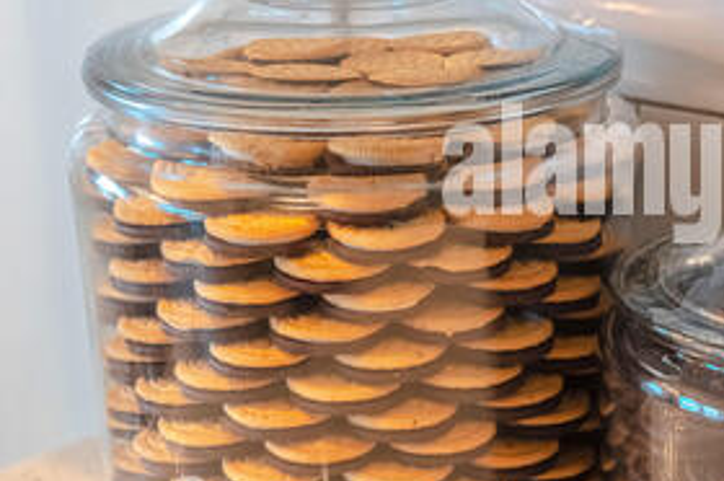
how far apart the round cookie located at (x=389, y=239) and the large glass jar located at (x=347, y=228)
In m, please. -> Just about 0.017 metres.
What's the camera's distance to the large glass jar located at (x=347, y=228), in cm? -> Roughly 89.1 centimetres.
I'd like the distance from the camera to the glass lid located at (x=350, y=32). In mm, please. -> Estimated at 945 millimetres.
